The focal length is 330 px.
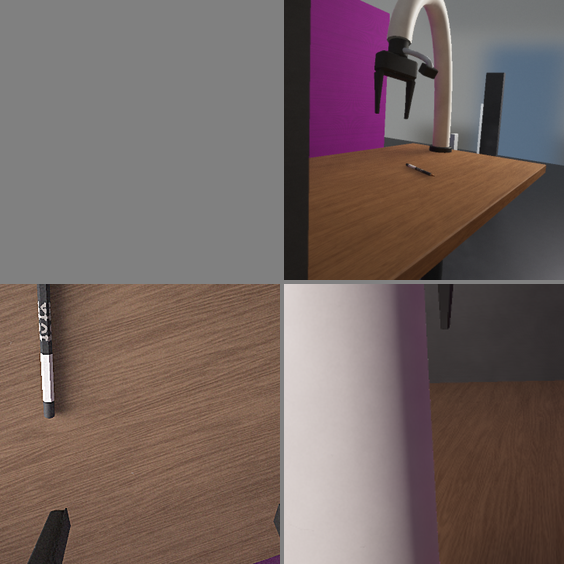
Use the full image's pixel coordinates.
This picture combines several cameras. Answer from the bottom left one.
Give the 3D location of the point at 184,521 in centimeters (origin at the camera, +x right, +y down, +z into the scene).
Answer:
(4.6, 10.1, 33.8)

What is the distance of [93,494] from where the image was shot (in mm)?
307

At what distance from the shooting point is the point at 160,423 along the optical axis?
28.3 centimetres

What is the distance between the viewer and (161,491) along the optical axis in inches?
12.44

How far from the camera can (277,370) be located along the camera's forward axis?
0.898ft

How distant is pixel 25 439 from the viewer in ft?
0.899

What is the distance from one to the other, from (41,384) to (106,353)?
55mm

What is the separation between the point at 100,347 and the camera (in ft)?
0.811

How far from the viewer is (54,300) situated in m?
0.229

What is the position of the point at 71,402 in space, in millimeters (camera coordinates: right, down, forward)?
(-55, -17, 264)

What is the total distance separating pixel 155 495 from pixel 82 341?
16.0 centimetres

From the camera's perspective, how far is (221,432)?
0.295m

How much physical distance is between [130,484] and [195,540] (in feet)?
0.352

